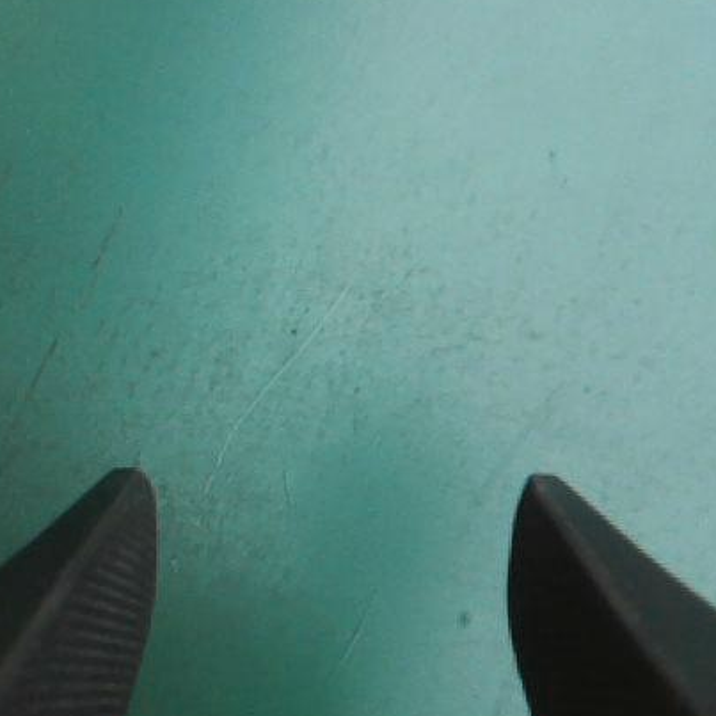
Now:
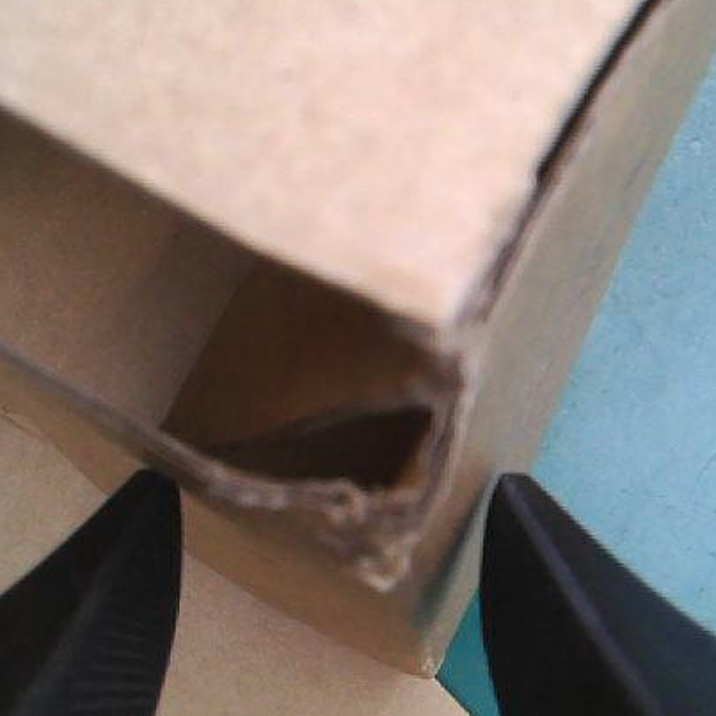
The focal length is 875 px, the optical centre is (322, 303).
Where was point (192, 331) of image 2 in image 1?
out of view
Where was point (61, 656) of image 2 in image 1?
on the gripper
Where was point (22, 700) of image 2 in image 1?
on the gripper
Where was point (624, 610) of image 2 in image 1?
on the gripper
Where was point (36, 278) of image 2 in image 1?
out of view
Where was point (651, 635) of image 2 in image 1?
on the gripper
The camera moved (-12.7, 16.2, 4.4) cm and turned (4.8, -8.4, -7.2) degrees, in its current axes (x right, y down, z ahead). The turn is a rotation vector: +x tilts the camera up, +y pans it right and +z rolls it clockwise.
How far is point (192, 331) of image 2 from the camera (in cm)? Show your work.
Match in image 1: out of view, so can't triangulate
Depth: about 27.1 cm
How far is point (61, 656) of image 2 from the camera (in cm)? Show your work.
Match in image 1: it moves with the camera, so can't triangulate
Depth: about 7.5 cm
